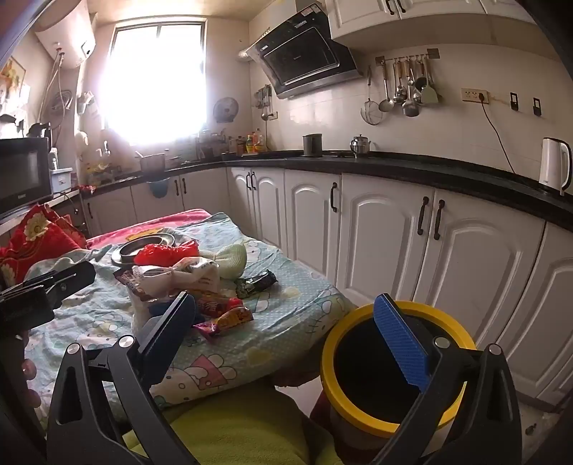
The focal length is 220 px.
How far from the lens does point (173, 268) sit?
0.32m

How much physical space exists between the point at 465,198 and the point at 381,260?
1.338 ft

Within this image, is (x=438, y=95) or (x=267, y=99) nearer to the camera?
(x=438, y=95)

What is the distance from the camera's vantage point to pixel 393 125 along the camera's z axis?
107.7 cm

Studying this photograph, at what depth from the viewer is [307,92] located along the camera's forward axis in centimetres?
152.6

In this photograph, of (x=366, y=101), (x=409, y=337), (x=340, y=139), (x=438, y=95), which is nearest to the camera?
(x=409, y=337)

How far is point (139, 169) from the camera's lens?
174.0 centimetres

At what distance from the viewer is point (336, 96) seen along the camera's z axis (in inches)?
51.90

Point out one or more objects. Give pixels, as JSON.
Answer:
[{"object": "yellow-rimmed bin", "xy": [358, 365]}]

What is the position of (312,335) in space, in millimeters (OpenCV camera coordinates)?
(41, 148, 298)

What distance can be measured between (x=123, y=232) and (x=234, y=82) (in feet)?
7.17

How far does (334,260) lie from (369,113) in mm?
922

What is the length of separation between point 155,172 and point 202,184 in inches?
16.47

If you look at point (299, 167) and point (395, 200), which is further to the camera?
point (299, 167)

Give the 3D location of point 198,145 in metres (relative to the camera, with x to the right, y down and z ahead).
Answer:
(-0.876, -0.907, 1.979)

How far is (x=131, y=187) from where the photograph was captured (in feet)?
4.45

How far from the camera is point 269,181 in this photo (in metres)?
1.30

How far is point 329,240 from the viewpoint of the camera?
39.73 inches
